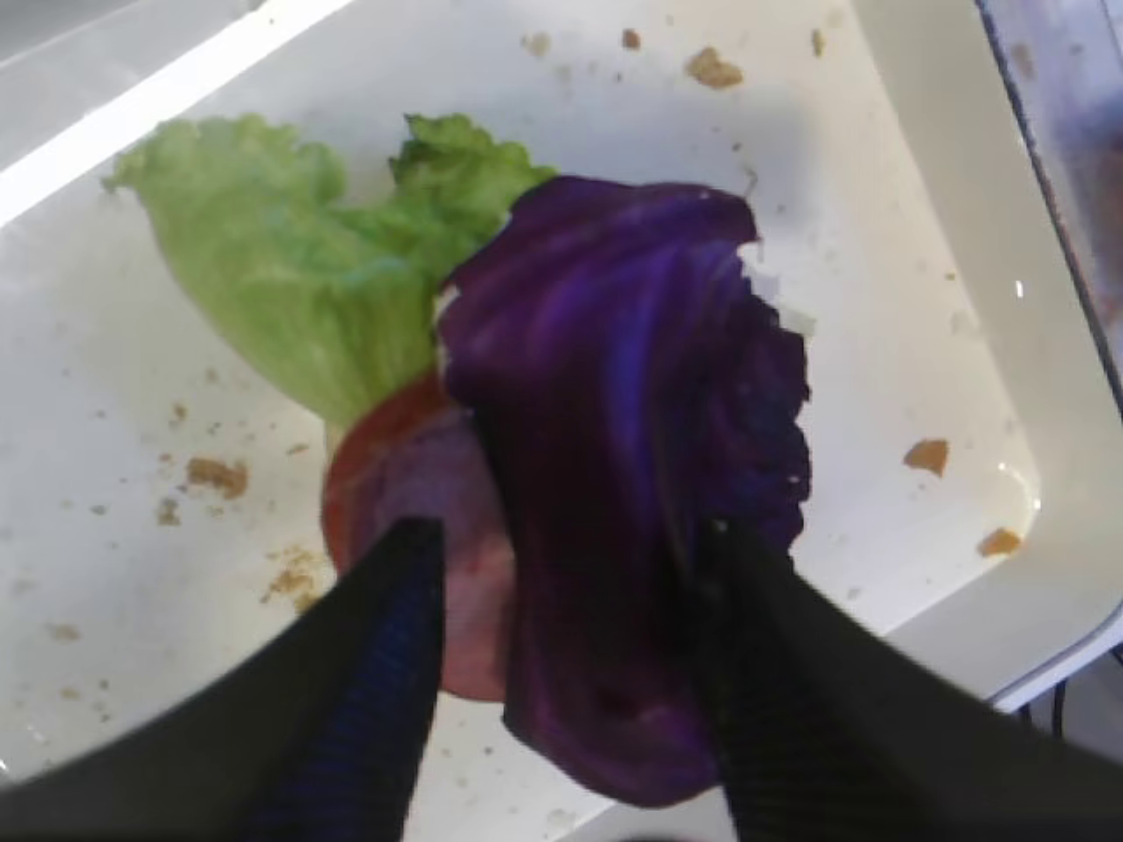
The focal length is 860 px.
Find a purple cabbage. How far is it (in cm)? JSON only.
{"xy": [622, 367], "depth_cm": 11.1}
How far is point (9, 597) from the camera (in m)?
0.172
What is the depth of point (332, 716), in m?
0.070
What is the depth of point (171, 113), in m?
0.153
